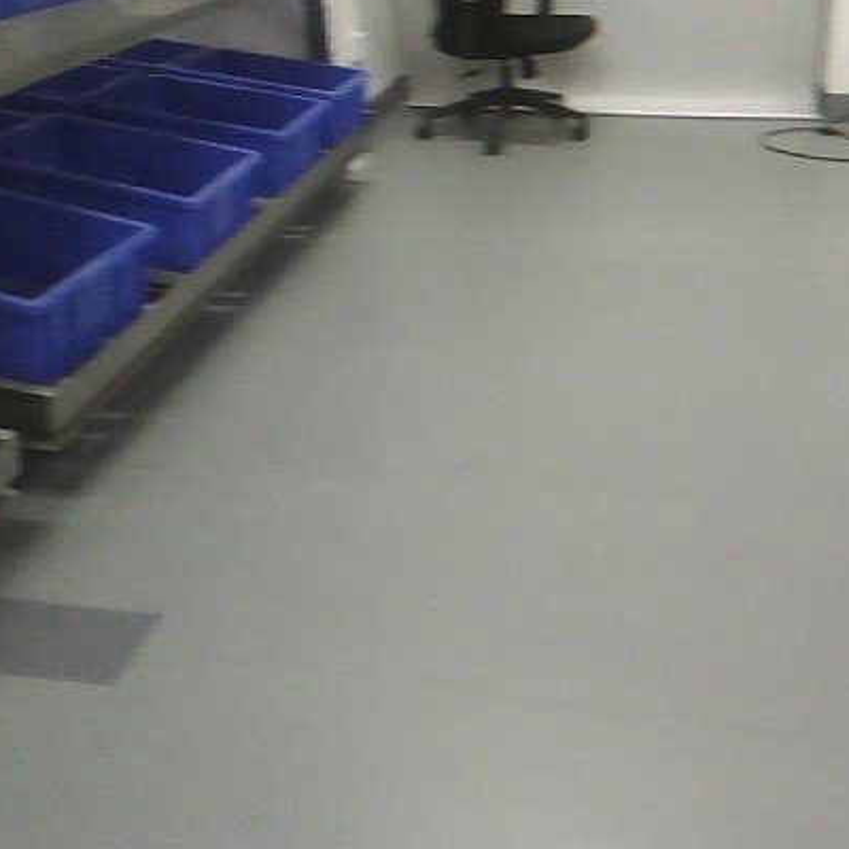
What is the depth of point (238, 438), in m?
1.929
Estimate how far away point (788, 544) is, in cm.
159.7
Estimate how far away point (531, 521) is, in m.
1.667
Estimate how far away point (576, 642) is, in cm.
138.7
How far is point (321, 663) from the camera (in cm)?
137.5
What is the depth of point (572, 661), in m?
1.376
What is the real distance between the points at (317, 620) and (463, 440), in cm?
52.0
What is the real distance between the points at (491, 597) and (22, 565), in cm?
72.9
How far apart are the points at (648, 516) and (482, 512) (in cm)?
26.9
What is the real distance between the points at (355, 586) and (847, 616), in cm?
69.4
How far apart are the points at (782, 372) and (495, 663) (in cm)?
92.9
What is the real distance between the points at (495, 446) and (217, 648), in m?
0.620
